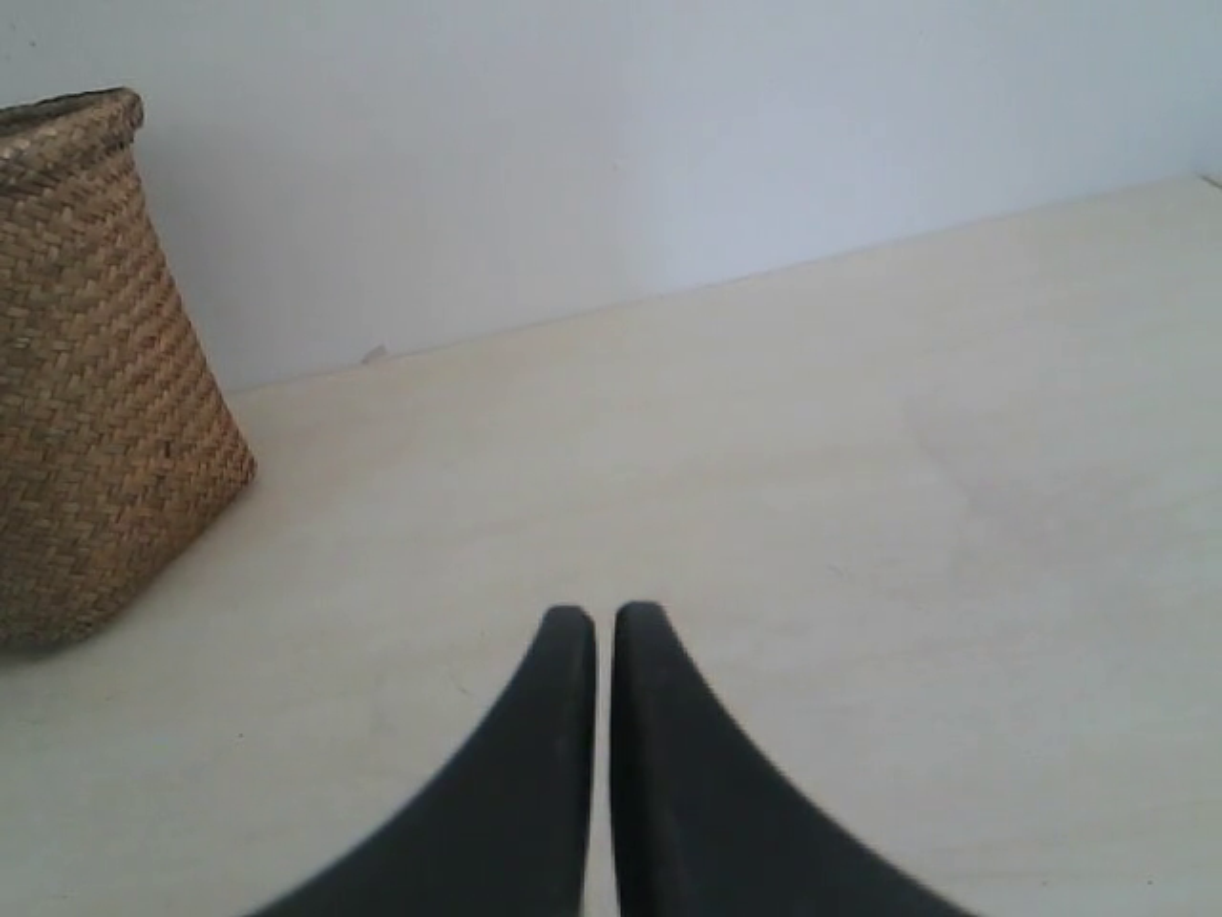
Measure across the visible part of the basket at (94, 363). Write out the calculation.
Real size ≈ 27.9 cm
Edge pixels: (127, 88), (127, 604)
Size in the image = 604 - 88 = 516 px
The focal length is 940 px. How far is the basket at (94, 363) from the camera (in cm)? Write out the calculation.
Depth = focal length · real size / size in the image = 940 · 27.9 / 516 = 50.8 cm
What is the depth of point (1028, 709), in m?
0.324
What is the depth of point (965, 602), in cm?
37.3
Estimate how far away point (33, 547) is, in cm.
46.0
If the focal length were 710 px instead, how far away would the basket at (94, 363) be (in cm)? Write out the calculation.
Depth = focal length · real size / size in the image = 710 · 27.9 / 516 = 38.4 cm
